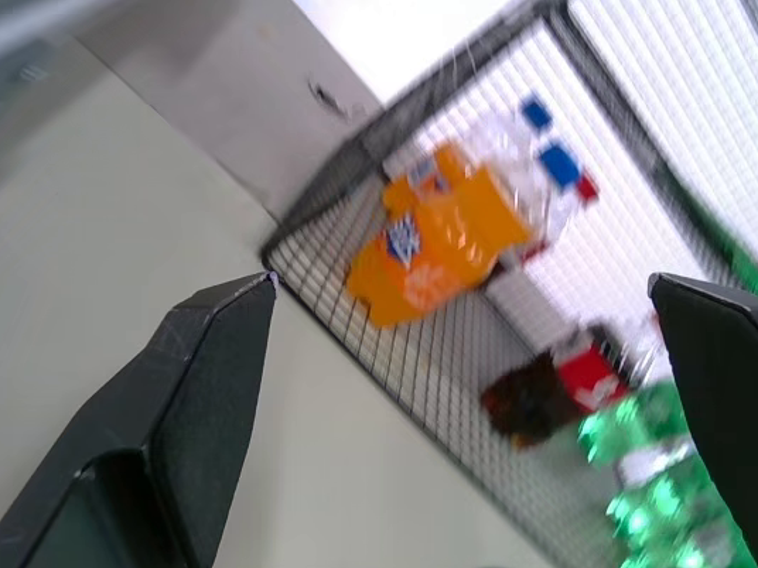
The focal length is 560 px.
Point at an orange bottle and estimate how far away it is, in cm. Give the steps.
Location: (440, 249)
Endpoints: (363, 300), (508, 202)
Span in the image = sqrt((508 - 363)**2 + (300 - 202)**2) = 175 px
Physical span ~ 11.2 cm
Distance = focal length * physical span / span in the image = 560 * 11.2 / 175 = 35.8 cm
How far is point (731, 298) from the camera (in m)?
0.084
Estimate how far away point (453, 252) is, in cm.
33.8
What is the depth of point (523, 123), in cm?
44.2
